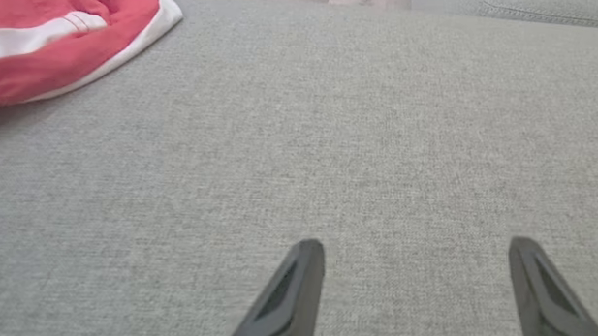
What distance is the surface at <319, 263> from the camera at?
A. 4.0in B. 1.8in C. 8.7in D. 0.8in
A
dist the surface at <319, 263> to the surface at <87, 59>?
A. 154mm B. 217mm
B
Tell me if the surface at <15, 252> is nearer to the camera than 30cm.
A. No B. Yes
B
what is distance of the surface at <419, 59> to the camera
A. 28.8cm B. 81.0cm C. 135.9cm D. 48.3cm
A
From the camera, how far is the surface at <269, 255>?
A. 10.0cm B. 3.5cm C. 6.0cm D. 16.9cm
D
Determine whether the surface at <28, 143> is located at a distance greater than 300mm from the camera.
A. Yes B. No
B
